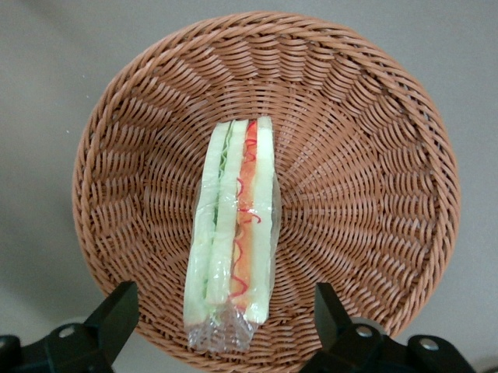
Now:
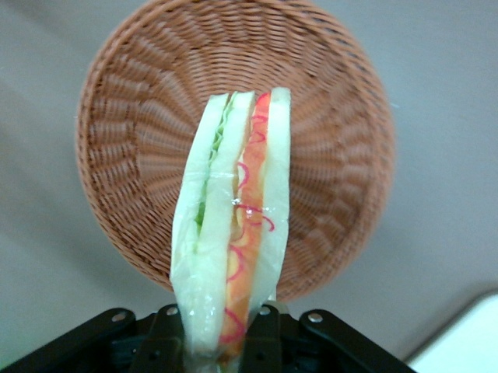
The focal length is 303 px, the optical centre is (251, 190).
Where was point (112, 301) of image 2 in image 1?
hidden
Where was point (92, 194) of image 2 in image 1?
[88, 238]
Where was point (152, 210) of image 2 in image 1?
[155, 254]
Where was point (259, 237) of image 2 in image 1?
moved
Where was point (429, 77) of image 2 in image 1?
[480, 152]
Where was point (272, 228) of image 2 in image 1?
moved
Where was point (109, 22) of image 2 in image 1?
[129, 27]
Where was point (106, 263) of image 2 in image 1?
[83, 304]
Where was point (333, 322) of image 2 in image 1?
on the gripper
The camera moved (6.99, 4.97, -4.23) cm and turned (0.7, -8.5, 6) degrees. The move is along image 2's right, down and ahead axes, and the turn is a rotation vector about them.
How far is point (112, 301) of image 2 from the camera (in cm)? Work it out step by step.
Match in image 1: hidden, so can't triangulate
Depth ≈ 40.1 cm
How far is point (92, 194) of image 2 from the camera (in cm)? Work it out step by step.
Match in image 1: (88, 238)
Lens distortion: small
Corrected for the turn = (88, 238) rotated by (-0.7, 8.5, -6) degrees = (147, 252)
Parallax in y = 252 − 194 = 58 px
Pixels from centre = 252 − 190 = 62 px
Depth = (focal length × move down − pixels from centre × move ahead) / parallax = (303 × 4.97 − 62 × (-4.23)) / 58 = (1505.91 − (-262.26)) / 58 = 1768.17 / 58 = 30.5 cm
